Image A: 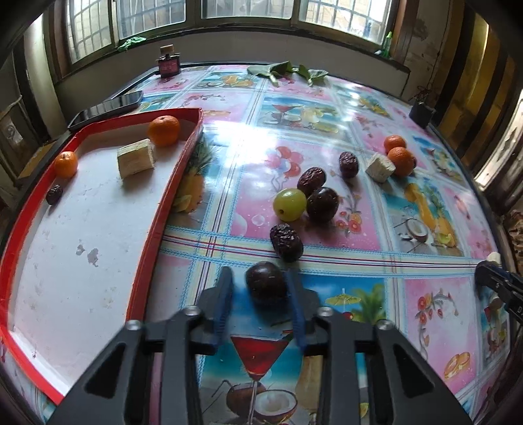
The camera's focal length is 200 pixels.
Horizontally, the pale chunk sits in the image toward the left.
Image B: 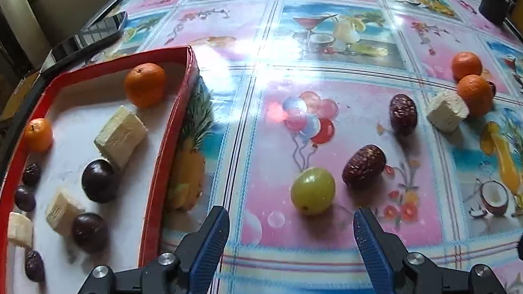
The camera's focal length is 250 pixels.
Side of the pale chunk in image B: left.
